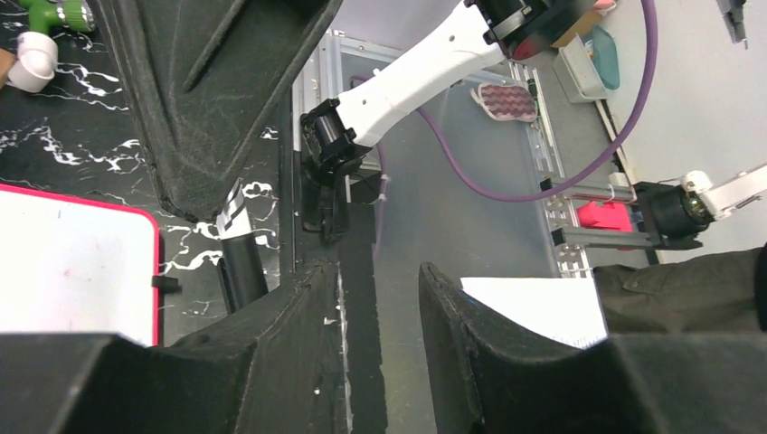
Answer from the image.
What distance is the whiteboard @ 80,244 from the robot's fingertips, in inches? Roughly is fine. Roughly 15 in.
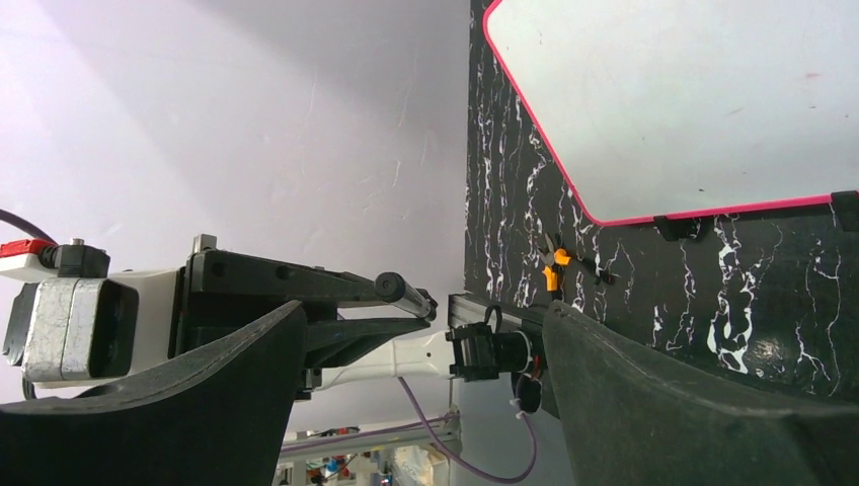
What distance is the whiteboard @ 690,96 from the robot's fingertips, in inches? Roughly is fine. Roughly 13 in.
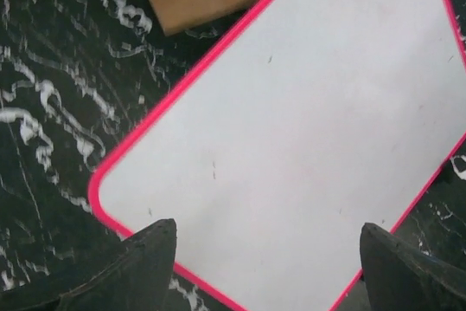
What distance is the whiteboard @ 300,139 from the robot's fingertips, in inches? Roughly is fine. Roughly 7 in.
